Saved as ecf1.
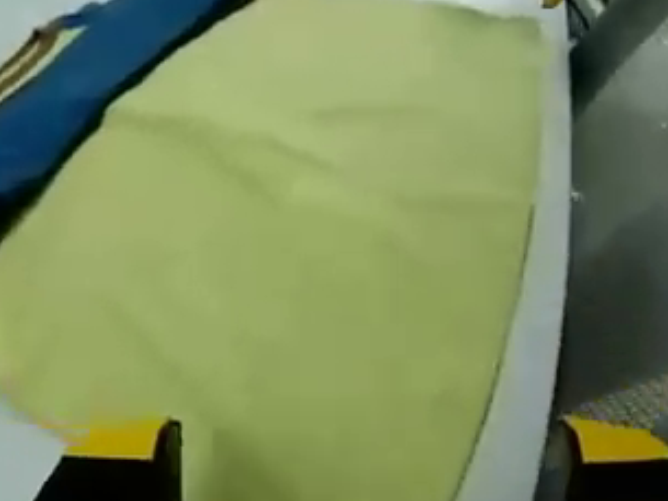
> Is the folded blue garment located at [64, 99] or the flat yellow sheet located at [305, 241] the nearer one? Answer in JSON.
{"result": "flat yellow sheet"}
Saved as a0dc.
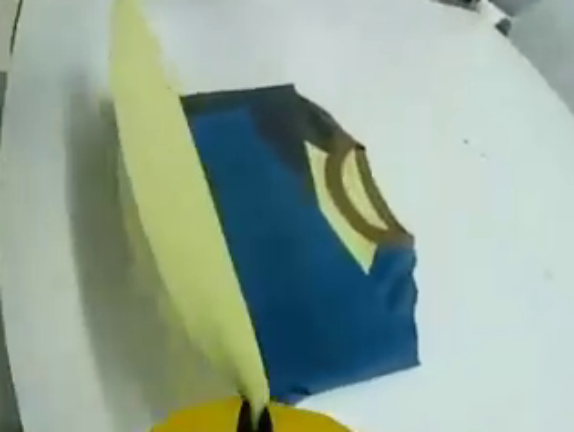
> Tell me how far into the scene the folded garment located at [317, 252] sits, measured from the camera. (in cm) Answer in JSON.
{"result_cm": 34}
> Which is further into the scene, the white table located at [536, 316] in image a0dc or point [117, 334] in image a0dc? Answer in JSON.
{"result": "white table located at [536, 316] in image a0dc"}
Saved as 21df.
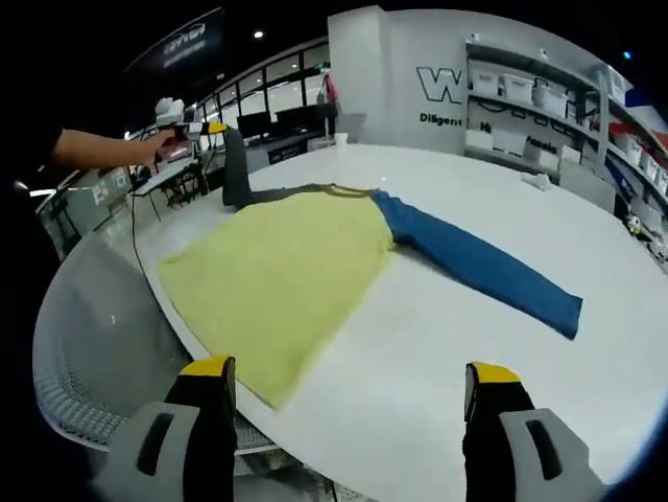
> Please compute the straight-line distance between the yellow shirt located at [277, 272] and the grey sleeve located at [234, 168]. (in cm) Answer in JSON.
{"result_cm": 35}
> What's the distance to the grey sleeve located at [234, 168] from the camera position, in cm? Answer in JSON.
{"result_cm": 45}
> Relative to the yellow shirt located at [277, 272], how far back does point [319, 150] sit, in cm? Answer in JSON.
{"result_cm": 75}
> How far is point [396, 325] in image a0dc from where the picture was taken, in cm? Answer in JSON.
{"result_cm": 31}
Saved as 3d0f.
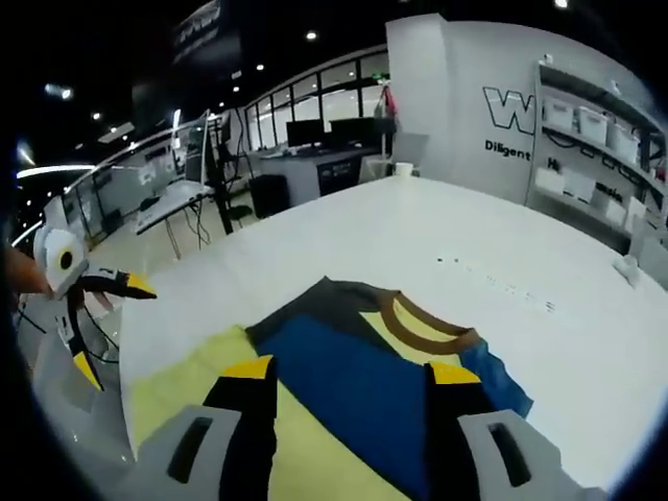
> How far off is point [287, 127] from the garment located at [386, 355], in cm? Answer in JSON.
{"result_cm": 279}
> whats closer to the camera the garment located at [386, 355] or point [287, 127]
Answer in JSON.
{"result": "garment located at [386, 355]"}
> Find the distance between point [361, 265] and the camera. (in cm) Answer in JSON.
{"result_cm": 39}
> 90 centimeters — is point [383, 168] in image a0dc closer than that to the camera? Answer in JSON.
{"result": true}
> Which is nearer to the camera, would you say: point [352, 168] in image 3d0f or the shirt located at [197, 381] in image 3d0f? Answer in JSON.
{"result": "shirt located at [197, 381] in image 3d0f"}
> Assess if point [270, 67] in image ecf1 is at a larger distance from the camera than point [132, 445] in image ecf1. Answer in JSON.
{"result": true}
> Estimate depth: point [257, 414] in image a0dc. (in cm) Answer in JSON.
{"result_cm": 11}
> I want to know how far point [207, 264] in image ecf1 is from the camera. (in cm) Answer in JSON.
{"result_cm": 18}
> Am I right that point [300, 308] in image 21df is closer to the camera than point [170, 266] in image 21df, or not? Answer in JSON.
{"result": true}
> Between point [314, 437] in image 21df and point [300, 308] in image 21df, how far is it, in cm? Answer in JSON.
{"result_cm": 14}
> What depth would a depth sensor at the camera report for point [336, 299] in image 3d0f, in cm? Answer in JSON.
{"result_cm": 31}
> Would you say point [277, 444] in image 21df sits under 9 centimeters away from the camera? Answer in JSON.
{"result": false}
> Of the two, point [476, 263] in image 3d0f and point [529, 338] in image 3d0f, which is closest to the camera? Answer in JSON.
{"result": "point [529, 338] in image 3d0f"}
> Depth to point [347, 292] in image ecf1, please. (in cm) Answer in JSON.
{"result_cm": 17}
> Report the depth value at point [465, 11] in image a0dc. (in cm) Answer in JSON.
{"result_cm": 91}
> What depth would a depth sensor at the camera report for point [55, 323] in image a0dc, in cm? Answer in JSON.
{"result_cm": 25}
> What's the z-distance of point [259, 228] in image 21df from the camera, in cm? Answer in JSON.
{"result_cm": 38}
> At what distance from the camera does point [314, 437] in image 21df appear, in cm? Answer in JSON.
{"result_cm": 12}
